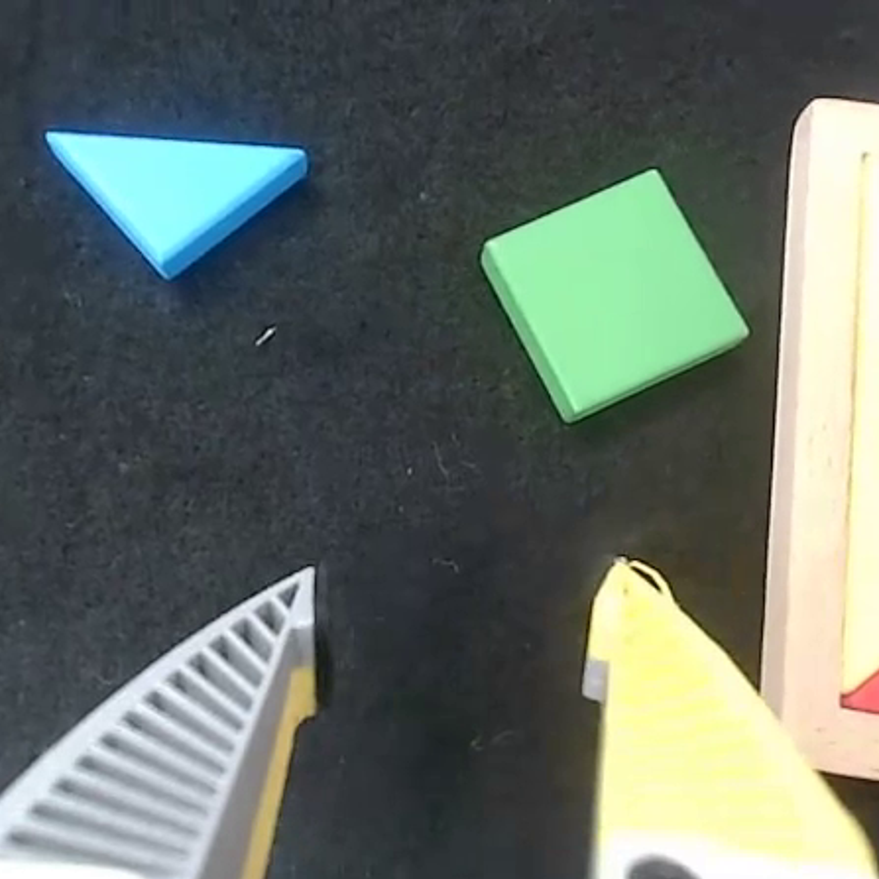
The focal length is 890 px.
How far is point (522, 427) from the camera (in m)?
0.160
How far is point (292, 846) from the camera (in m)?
0.148
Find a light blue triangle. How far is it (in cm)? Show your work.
Location: (175, 187)
Opposite edges: (167, 278), (177, 141)
Apparent size = sqrt((177 - 167)^2 + (278 - 141)^2) = 137 px
Real size: about 2.5 cm
Depth = focal length * real size / apparent size = 890 * 2.5 / 137 = 16.2 cm
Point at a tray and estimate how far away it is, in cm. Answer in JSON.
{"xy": [807, 431], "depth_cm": 15.5}
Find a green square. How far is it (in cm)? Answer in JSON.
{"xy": [614, 290], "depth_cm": 15.6}
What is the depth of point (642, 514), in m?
0.158
